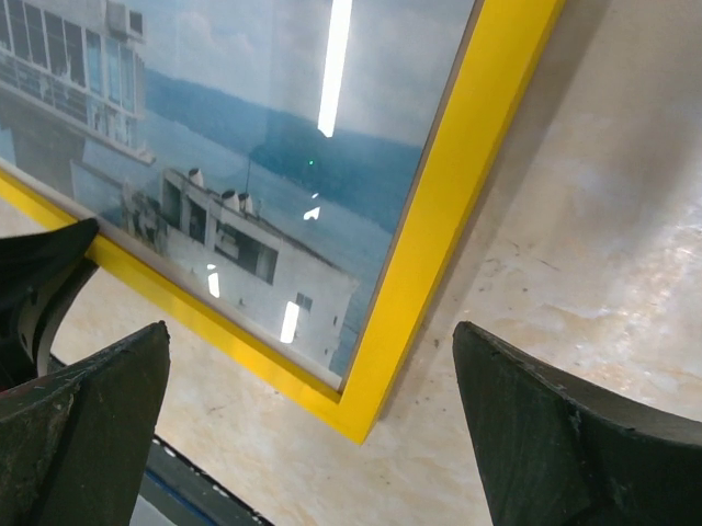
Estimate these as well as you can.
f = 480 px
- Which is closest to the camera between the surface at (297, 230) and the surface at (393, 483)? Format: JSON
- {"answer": "surface at (297, 230)"}
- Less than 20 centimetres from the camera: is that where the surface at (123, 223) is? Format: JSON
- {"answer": false}
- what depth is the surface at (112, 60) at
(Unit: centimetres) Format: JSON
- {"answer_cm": 25.5}
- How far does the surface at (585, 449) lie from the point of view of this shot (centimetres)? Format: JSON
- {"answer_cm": 7.8}
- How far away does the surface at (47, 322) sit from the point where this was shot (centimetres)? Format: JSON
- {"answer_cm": 28.1}
